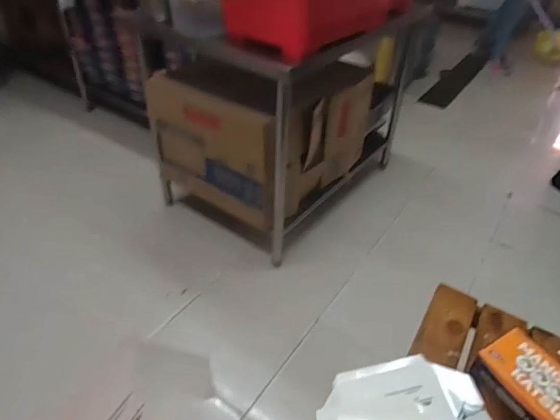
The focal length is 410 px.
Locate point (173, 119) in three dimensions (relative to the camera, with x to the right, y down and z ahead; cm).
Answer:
(-36.1, -30.7, 142.9)

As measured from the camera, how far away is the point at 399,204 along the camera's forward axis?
2.034 metres

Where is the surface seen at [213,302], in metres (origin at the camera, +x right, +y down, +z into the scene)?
(-0.238, 0.331, 1.489)

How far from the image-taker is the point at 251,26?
3.744ft

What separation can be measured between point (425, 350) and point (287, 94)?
0.734 metres

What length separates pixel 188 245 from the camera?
175.7cm

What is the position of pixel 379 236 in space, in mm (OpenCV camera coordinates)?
(467, 124, 1915)

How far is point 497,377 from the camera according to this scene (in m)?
0.696

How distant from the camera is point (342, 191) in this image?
2.047 metres

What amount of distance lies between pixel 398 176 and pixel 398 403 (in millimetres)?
1575

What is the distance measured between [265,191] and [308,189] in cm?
22.6

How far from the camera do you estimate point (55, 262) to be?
5.084 feet

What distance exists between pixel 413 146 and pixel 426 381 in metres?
1.697

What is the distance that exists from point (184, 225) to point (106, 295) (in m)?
0.460

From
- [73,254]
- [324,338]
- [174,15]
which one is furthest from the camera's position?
[73,254]

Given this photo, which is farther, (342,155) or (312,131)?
(342,155)

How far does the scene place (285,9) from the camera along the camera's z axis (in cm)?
103.6

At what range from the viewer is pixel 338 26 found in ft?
3.709

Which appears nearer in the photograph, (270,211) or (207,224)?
(270,211)

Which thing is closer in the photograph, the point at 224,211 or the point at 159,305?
the point at 159,305

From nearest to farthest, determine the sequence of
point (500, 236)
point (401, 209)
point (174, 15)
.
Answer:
point (174, 15) → point (500, 236) → point (401, 209)

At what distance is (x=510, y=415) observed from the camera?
0.707 m

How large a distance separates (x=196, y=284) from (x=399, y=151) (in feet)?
4.271
